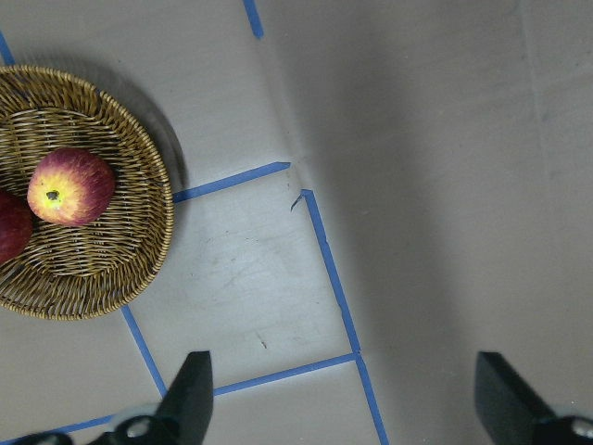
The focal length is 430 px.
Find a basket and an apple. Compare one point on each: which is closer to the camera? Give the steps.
Basket: at (75, 273), depth ≈ 45.8 cm
Apple: at (72, 181), depth ≈ 37.5 cm
Depths: 37.5 < 45.8
Closer to the camera: apple
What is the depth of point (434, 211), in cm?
44.3
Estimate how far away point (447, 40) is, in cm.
39.7
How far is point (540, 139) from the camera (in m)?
0.421
